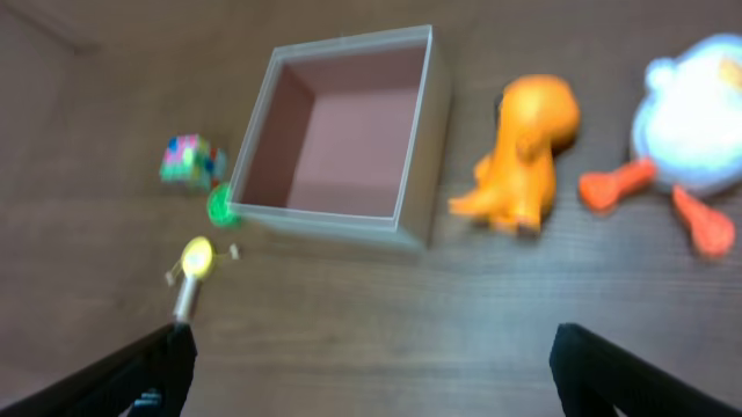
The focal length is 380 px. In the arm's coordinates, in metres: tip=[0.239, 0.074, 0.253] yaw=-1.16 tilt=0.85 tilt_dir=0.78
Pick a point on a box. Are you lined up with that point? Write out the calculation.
Box: pixel (336, 174)
Spot straight below the gripper: (488, 344)
Offset right in the picture ≈ -0.154 m
Offset up in the picture ≈ 0.190 m
Picture right, in the arm's axes = (cos(yaw), sin(yaw)) = (cos(-1.16), sin(-1.16)) = (0.399, -0.917)
Picture up, in the arm's axes = (-sin(yaw), cos(yaw)) = (0.917, 0.399)
Move = offset right · picture right + offset up · picture up = -0.154 · (0.399, -0.917) + 0.190 · (0.917, 0.399) = (0.113, 0.217) m
Target = tip + move = (0.239, 0.074) + (0.113, 0.217) = (0.352, 0.291) m
Length of the move = √(0.113² + 0.217²) = 0.245 m
Lined up (within 0.02 m)? 0.245 ≥ 0.02, so no
